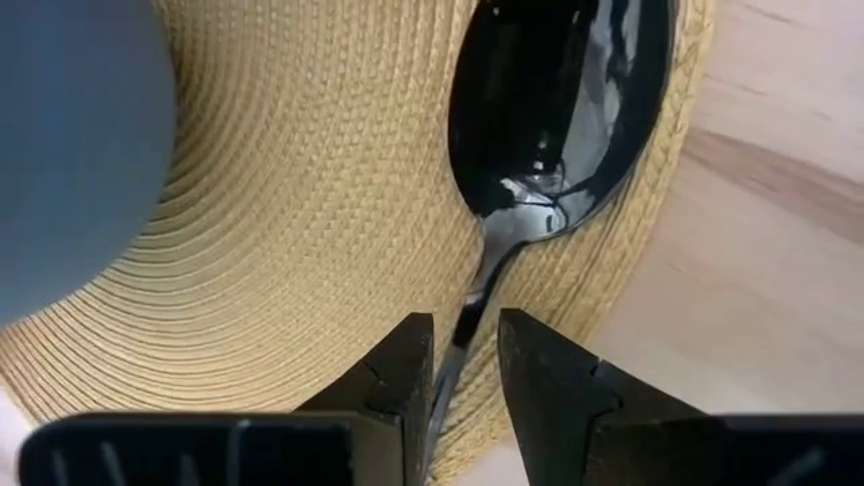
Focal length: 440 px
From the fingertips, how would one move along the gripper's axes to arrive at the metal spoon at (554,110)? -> Right: 19 mm, up: 50 mm, forward: 10 mm.
